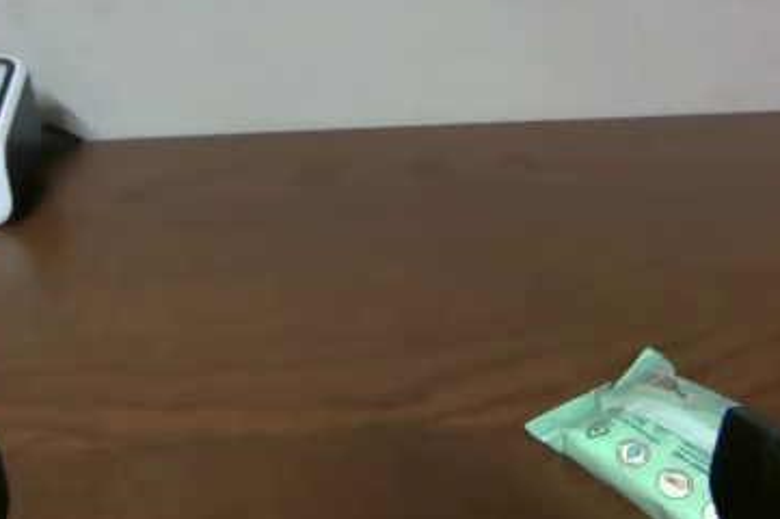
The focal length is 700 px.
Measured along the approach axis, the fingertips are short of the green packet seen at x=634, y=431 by 0.16 metres.
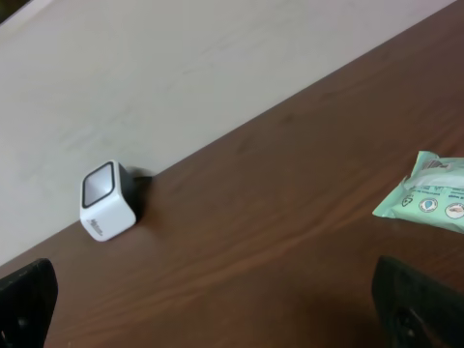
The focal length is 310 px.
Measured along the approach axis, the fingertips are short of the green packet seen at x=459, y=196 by 0.13 metres.
